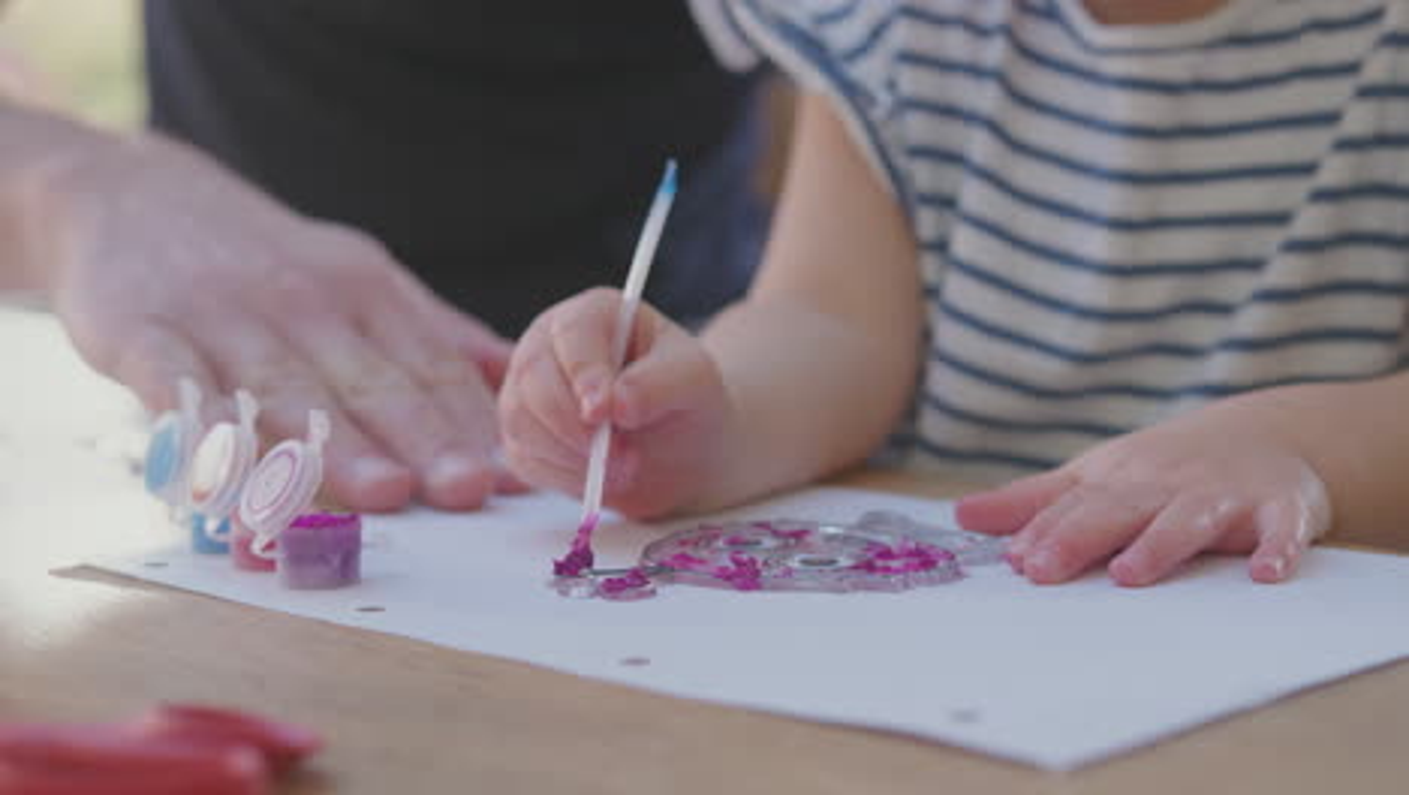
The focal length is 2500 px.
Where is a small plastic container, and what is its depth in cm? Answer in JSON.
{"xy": [221, 477], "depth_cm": 79.5}
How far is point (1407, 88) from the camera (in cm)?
103.5
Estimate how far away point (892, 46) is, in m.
1.115
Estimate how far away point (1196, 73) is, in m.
1.072
